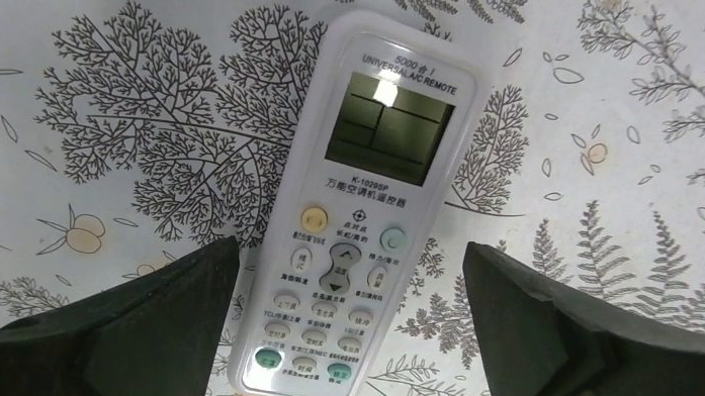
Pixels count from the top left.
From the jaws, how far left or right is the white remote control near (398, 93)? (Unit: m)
Approximately 0.014 meters right.
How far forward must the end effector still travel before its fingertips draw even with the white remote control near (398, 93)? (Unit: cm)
Around 1.6 centimeters forward.
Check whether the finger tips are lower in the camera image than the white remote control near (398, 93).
Yes.
